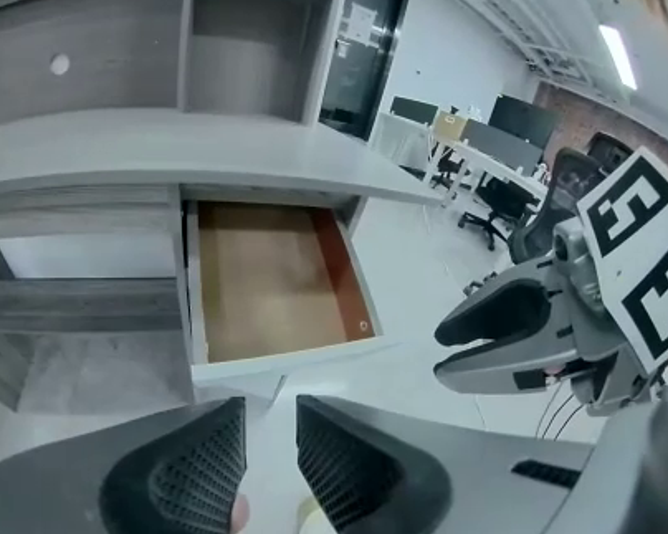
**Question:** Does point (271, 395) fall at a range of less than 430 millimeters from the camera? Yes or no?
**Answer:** no

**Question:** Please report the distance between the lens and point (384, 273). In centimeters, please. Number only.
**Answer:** 147.6

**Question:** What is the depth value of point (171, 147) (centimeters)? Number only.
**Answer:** 18.9

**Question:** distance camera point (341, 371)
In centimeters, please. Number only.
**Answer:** 87.8

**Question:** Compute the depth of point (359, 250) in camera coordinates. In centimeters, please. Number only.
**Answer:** 159.2

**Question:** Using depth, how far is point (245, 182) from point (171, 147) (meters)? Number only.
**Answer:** 0.090

